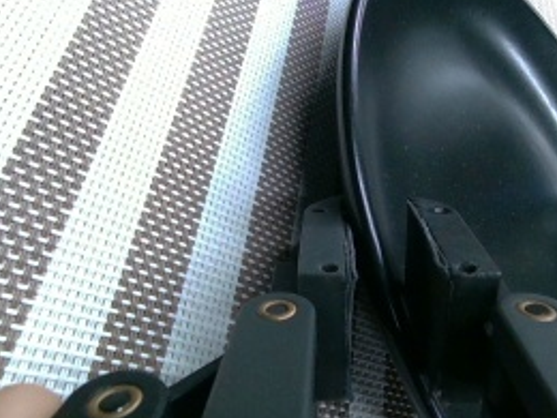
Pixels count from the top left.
Prompt: What's the depth to pixel (465, 127)? Measure in inches. Tell me briefly.
Response: Somewhere near 7 inches.

Prompt: What's the camera depth reading for pixel (403, 185)? Measure in inches. Tell me briefly.
Response: 6 inches from the camera.

Prompt: distance from camera to pixel (39, 168)? Measure in inches. Answer in a sentence.
Response: It's 3 inches away.

Prompt: Ranking pixel (196, 354) and pixel (294, 181) by distance from the camera, which comes out farther? Answer in a sentence.
Response: Pixel (294, 181), it's more distant.

Prompt: depth of pixel (245, 247)
Measure in inches. Tell me briefly.
Response: Somewhere near 4 inches.

